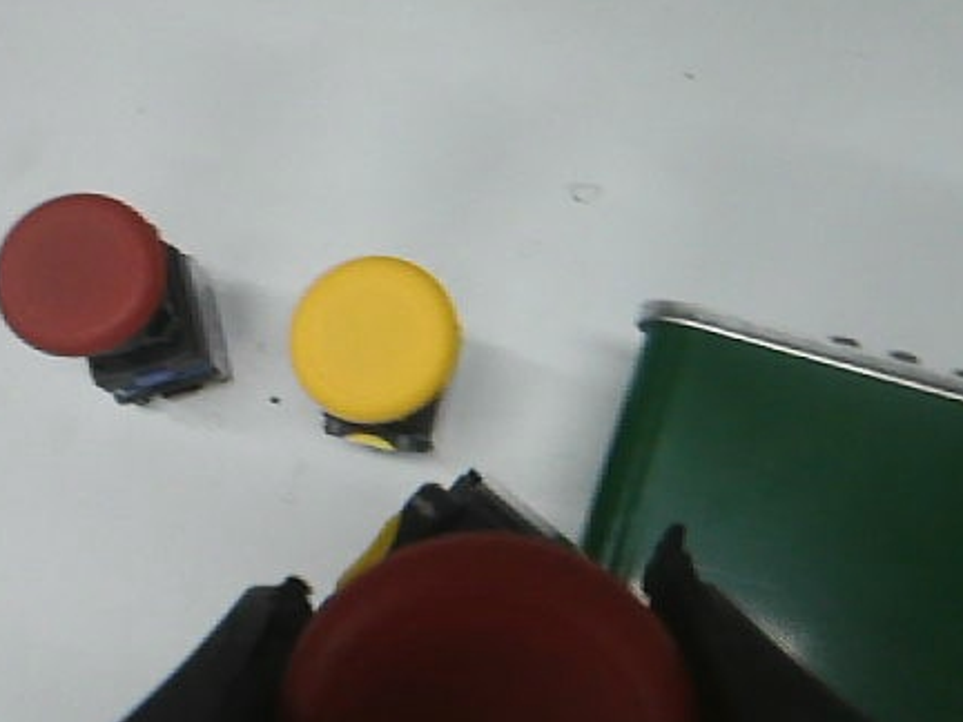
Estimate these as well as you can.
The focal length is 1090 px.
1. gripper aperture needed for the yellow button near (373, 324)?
About 3.8 centimetres
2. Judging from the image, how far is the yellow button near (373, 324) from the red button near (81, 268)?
About 6.8 centimetres
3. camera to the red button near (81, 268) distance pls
About 24.8 centimetres
